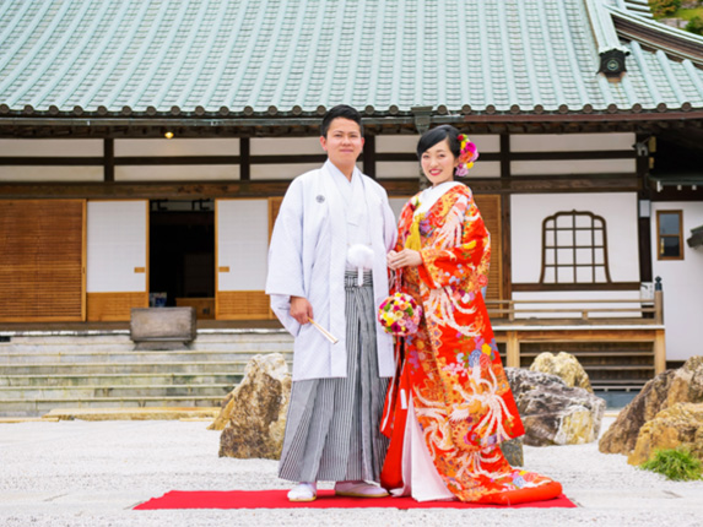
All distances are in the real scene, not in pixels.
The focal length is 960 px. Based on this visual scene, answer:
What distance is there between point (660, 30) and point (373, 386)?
1063 centimetres

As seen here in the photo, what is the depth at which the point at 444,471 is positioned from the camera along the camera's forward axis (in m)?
4.00

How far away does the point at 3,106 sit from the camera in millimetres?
11667

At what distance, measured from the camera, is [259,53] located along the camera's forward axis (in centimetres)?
1390

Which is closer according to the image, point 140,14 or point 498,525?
point 498,525

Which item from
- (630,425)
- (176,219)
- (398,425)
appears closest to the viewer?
(398,425)

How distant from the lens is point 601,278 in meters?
12.5

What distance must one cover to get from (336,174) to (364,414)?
1074 mm

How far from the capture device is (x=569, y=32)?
14.0 metres

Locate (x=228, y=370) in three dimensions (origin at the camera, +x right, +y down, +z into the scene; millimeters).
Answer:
(-1461, 1282, 11524)

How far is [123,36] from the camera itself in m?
14.6

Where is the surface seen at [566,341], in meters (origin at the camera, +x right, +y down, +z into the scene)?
(2.70, 0.98, 11.91)

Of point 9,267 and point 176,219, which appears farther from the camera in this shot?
point 176,219

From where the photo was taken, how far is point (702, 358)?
6095mm

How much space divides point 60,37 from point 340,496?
39.7ft

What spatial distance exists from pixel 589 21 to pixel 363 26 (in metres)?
3.40

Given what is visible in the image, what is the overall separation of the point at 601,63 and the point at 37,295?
8.12 metres

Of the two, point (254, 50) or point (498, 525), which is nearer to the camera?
point (498, 525)

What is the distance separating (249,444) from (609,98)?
745 centimetres

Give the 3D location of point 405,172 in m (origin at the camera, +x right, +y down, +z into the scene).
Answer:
(0.72, -1.22, 12.77)

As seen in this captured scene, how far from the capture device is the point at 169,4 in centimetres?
1541

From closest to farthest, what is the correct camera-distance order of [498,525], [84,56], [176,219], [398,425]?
[498,525]
[398,425]
[84,56]
[176,219]

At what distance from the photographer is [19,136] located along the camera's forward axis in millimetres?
13028
